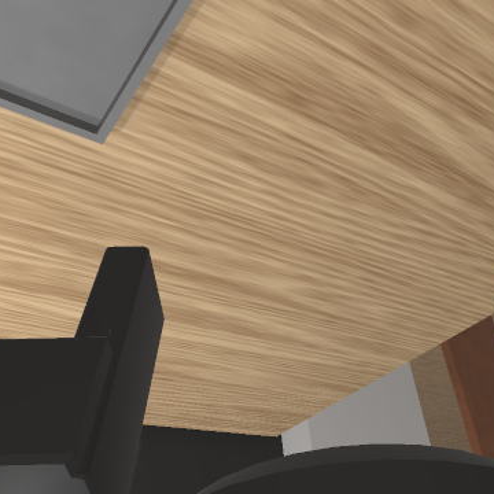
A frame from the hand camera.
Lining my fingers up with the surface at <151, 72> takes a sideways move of 0.09 m to the left.
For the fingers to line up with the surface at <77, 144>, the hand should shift 0.16 m to the left.
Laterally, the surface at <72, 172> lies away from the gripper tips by 0.17 m to the left.
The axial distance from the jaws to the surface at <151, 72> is 0.27 m.
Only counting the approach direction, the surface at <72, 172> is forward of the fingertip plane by 0.28 m.
